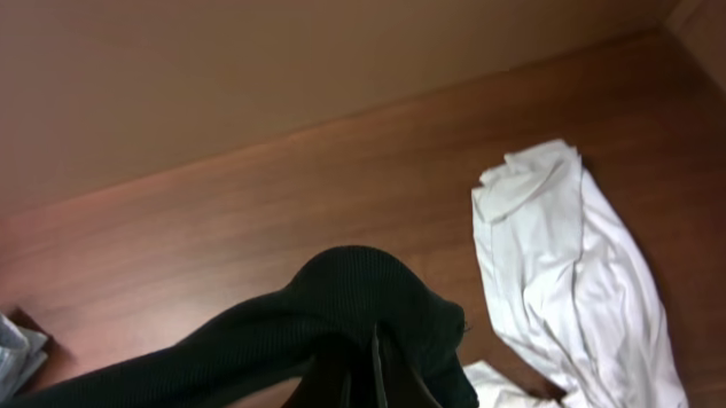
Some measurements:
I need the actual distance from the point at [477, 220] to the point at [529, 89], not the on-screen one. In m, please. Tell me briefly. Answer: Just about 0.259 m.
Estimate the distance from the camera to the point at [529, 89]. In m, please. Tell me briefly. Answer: Estimated at 0.630 m.
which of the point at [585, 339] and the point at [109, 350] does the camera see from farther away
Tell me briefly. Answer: Looks like the point at [109, 350].
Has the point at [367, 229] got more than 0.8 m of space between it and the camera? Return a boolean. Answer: false
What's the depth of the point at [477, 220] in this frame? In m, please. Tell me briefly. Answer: About 0.549 m.
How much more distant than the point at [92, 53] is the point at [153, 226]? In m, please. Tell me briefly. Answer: 0.204 m farther.
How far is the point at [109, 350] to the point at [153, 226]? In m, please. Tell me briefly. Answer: About 0.216 m apart.
